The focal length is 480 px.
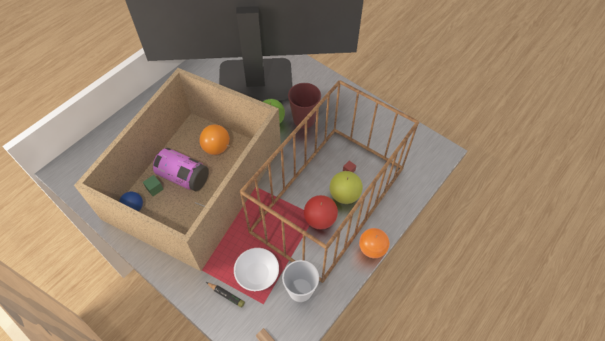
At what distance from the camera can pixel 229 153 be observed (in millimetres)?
1308

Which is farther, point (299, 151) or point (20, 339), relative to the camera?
point (299, 151)

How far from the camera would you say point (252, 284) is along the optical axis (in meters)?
1.110

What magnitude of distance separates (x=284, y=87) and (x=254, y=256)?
1.773 feet

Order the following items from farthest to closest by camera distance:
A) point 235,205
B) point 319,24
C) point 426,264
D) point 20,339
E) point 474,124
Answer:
point 474,124 → point 426,264 → point 319,24 → point 235,205 → point 20,339

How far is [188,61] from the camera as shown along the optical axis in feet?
4.911

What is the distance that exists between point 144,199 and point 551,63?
2.322 meters

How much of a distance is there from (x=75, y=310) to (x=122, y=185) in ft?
3.086

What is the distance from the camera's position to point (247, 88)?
56.06 inches

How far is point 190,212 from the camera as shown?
47.72 inches

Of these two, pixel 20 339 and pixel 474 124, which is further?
pixel 474 124

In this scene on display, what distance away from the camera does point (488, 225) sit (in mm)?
2077

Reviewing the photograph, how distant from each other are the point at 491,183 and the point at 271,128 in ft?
4.553

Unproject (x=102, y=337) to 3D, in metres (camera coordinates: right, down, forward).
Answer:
(-0.760, 0.634, 1.819)

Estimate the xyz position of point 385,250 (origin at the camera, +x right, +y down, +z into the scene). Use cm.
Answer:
(19.3, 18.7, 111.4)

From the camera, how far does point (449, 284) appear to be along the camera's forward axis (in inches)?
76.22

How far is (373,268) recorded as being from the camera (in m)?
1.139

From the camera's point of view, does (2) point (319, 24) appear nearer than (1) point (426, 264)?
Yes

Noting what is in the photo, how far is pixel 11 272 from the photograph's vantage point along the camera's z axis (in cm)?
136.7

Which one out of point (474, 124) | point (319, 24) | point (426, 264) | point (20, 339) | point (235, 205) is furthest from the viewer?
point (474, 124)

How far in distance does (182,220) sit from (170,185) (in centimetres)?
11.0

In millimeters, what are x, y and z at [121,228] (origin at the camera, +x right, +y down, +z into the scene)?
(-442, 141, 1170)

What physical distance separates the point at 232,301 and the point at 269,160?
332 millimetres
